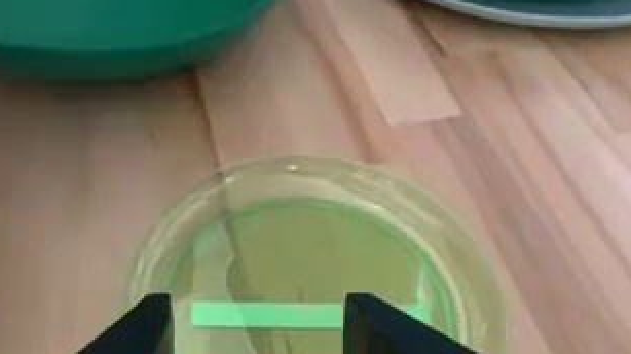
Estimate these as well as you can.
**I want the one farther from the camera, pixel (582, 213) or the small neon-green plate at (309, 305).
Options: the small neon-green plate at (309, 305) | pixel (582, 213)**
pixel (582, 213)

**The small neon-green plate at (309, 305) from pixel (338, 46), distance?
Options: 9 cm | 18 cm | 38 cm**
18 cm

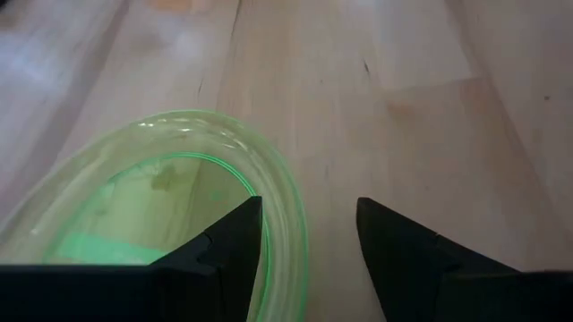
**I want the one farther from the camera, pixel (335, 220) or the small translucent neon-green plate at (161, 197).
Options: the small translucent neon-green plate at (161, 197) | pixel (335, 220)**
the small translucent neon-green plate at (161, 197)

**Pixel (335, 220) from pixel (160, 131), distance?
Options: 20 cm | 11 cm | 6 cm | 3 cm**
11 cm

